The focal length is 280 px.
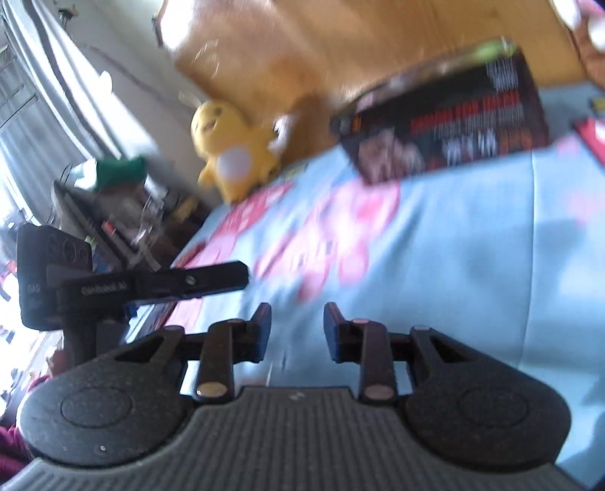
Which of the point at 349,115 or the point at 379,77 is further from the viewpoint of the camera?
the point at 379,77

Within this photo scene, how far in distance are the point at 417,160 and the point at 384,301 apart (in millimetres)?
134

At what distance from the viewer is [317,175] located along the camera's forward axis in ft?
1.352

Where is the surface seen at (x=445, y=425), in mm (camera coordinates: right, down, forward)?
(30, 36, 41)

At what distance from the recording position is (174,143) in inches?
28.60

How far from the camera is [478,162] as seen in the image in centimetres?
19.0

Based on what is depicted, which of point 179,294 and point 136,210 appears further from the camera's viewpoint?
point 136,210

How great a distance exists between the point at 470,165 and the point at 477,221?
0.230ft

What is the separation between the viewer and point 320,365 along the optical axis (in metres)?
0.159

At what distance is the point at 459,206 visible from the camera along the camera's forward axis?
0.177 metres

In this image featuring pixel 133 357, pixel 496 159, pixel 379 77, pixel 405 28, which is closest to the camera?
pixel 133 357

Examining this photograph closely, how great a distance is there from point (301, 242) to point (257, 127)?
354 millimetres

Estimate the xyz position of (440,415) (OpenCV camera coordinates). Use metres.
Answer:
(0.030, 0.036, 0.044)

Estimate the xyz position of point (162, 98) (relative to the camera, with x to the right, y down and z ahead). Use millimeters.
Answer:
(-389, -422, 683)

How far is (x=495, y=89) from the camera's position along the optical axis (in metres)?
0.141

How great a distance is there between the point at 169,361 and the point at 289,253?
0.221 metres

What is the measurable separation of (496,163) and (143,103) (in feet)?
2.741

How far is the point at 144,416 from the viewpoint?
4.3cm

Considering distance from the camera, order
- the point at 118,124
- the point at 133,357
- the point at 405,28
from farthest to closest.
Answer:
the point at 118,124
the point at 405,28
the point at 133,357

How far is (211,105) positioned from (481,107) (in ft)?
1.595

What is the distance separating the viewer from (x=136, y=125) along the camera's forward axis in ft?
2.186

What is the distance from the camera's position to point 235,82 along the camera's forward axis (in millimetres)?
562

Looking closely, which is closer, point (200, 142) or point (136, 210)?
point (200, 142)
